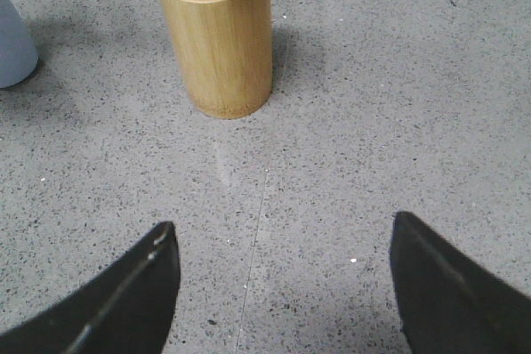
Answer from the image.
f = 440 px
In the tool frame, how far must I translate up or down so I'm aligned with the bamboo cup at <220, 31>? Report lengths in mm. You'd move 29 millimetres up.
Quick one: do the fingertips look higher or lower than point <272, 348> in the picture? The fingertips are higher in the picture.
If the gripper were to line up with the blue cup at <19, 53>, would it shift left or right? Left, that's it.
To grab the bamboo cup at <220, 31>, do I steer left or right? Hmm, left.
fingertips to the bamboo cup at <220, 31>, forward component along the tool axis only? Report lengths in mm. Around 204 millimetres to go.
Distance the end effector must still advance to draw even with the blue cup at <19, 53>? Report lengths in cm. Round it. 27 centimetres ahead.
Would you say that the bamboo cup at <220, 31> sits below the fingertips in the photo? No.
